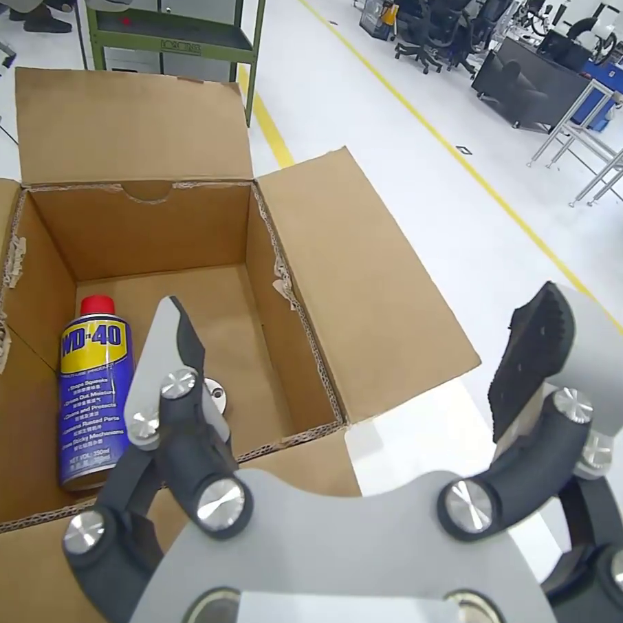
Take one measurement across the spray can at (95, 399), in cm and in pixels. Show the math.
True size ≈ 20.2 cm
Endpoints: (94, 487), (98, 295)
Apparent size = √((98 - 94)² + (487 - 295)²) = 192 px
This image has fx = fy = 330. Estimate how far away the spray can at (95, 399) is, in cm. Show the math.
Depth = focal length × true size / apparent size = 330 × 20.2 / 192 = 34.7 cm
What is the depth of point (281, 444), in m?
0.243
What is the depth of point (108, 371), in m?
0.323
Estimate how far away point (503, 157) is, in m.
2.850
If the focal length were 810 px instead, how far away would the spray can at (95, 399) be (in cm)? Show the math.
Depth = focal length × true size / apparent size = 810 × 20.2 / 192 = 85.2 cm
